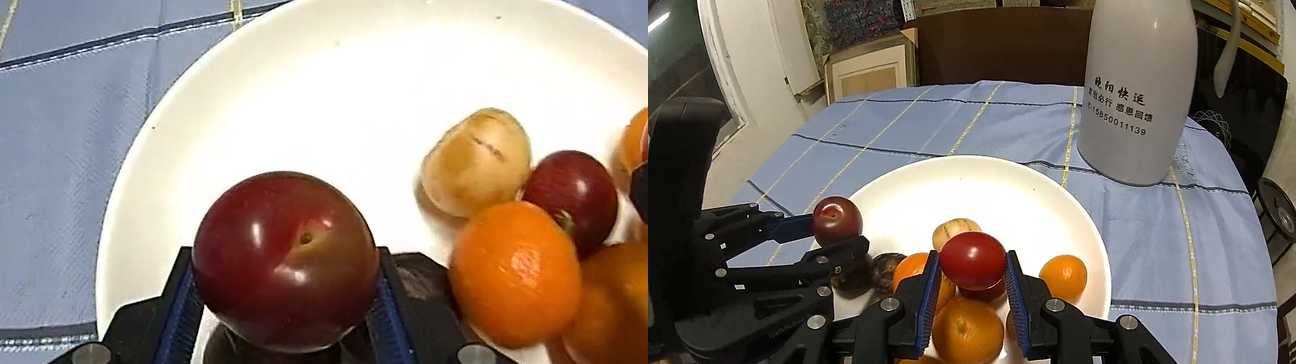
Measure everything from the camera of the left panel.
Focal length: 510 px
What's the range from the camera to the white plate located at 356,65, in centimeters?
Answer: 22.6 centimeters
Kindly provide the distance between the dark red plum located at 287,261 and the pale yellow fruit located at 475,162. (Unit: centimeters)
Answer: 8.7 centimeters
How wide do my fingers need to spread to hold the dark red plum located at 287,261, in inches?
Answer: 1.5 inches
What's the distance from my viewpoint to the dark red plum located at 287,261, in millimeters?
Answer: 94 millimeters
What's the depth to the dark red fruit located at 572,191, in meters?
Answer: 0.148 meters
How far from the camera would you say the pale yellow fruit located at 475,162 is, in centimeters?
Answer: 15.5 centimeters
